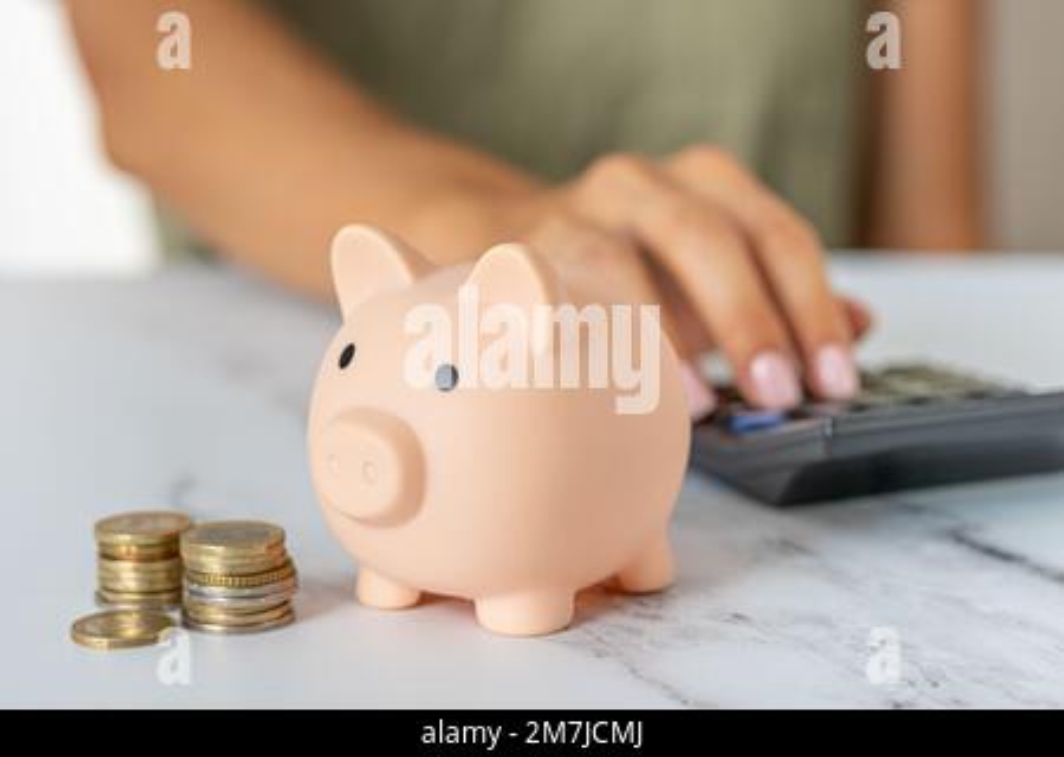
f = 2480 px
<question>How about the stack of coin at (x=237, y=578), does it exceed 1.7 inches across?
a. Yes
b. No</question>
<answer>b</answer>
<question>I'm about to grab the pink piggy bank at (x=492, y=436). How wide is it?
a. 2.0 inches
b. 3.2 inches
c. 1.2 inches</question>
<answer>b</answer>
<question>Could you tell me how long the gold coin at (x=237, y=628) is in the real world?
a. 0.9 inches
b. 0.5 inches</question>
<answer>a</answer>
